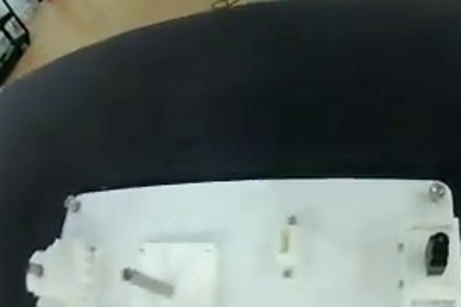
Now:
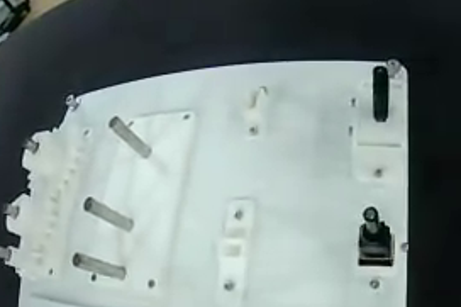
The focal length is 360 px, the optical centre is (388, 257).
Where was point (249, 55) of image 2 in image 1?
[270, 165]
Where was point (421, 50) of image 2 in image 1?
out of view
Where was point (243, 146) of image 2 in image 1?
[278, 291]
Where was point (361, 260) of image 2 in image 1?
out of view
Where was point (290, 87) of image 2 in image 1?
[323, 215]
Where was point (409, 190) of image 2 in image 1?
out of view
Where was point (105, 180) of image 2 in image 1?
out of view
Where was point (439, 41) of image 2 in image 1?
out of view
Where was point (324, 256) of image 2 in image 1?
out of view
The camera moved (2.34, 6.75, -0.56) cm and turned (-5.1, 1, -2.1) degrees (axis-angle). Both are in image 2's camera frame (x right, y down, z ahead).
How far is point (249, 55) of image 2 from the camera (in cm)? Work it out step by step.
In image 1: (270, 165)
Lens distortion: too large to triangulate
Depth by eye: about 22.2 cm
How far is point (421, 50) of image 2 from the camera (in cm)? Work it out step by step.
In image 1: out of view, so can't triangulate
Depth by eye: about 23.0 cm
